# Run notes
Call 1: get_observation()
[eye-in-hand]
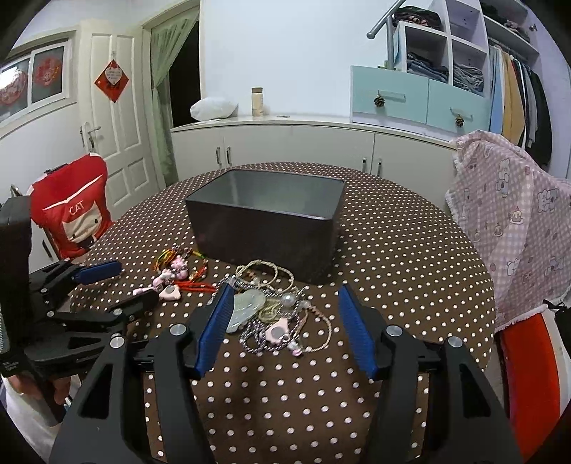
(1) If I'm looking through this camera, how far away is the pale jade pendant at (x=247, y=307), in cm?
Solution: 16.1 cm.
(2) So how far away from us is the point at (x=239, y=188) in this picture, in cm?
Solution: 21.0 cm.
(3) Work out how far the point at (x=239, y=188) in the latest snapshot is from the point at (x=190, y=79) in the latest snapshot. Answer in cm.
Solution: 236.2 cm.
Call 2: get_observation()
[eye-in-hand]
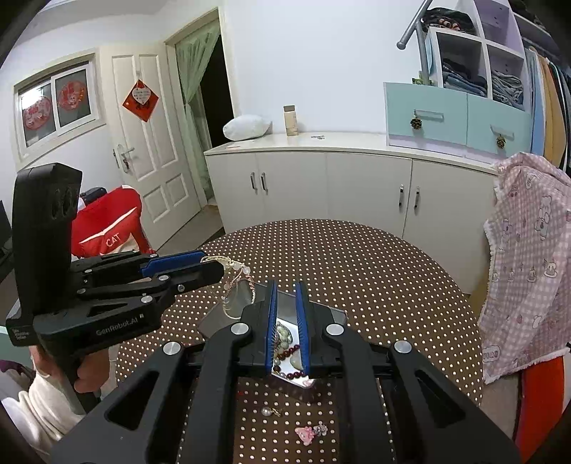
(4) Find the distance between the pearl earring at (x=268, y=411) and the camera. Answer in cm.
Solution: 17.8 cm.
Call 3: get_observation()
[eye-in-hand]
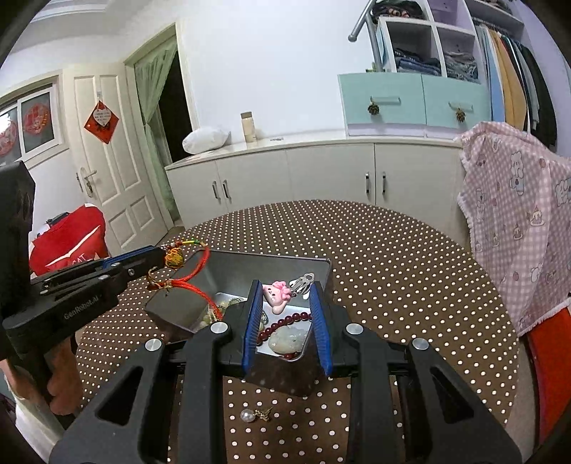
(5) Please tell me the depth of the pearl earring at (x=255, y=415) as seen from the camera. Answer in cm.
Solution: 12.4 cm.
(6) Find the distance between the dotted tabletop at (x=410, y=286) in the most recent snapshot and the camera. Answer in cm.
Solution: 21.2 cm.
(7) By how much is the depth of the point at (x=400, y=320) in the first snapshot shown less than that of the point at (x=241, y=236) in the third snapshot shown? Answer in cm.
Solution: 22.2 cm.
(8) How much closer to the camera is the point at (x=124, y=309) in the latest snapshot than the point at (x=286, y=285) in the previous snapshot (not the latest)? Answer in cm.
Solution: 10.8 cm.
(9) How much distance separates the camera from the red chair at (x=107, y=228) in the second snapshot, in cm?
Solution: 78.1 cm.
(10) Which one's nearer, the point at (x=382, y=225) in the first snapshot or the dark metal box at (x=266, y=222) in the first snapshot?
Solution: The dark metal box at (x=266, y=222) in the first snapshot.
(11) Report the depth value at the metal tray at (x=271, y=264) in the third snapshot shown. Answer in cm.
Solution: 19.7 cm.
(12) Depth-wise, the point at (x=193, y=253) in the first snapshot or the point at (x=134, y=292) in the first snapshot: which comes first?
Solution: The point at (x=134, y=292) in the first snapshot.
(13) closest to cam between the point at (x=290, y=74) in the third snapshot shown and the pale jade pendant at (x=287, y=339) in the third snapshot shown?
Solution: The pale jade pendant at (x=287, y=339) in the third snapshot shown.
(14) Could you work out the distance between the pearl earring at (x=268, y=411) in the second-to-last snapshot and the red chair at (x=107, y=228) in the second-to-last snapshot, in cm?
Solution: 102.7 cm.
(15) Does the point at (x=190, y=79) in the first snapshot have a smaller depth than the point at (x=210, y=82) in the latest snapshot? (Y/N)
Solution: N.
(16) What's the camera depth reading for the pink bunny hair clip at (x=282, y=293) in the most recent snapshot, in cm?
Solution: 12.3 cm.
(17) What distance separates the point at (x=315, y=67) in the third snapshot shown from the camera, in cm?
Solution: 103.2 cm.
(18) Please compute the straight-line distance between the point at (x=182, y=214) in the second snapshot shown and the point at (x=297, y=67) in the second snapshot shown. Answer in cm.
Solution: 174.4 cm.
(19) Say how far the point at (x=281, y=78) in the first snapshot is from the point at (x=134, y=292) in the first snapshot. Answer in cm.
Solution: 149.7 cm.
